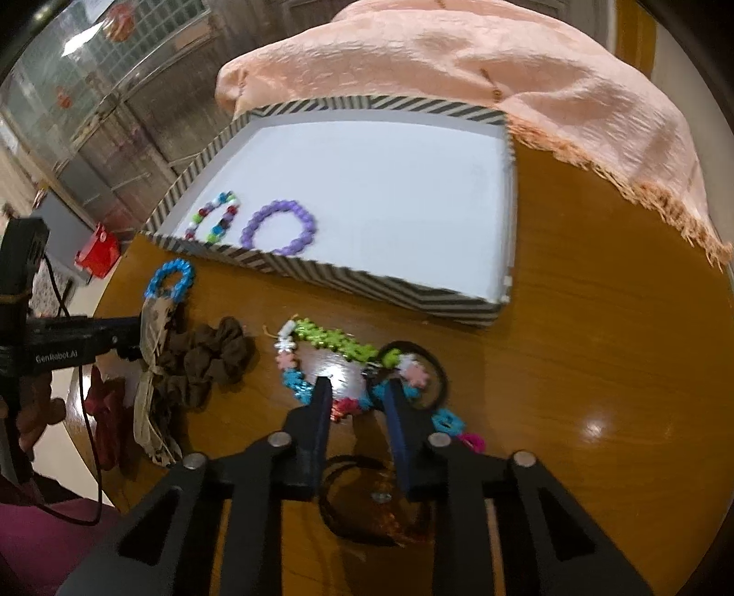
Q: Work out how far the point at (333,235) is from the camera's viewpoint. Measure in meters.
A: 0.207
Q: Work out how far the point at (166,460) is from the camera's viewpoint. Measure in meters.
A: 0.148
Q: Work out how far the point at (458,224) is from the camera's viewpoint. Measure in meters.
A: 0.190
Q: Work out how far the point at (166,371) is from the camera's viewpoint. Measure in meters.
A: 0.166
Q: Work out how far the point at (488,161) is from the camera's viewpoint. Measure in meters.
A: 0.214
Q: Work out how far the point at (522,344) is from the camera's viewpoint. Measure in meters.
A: 0.148
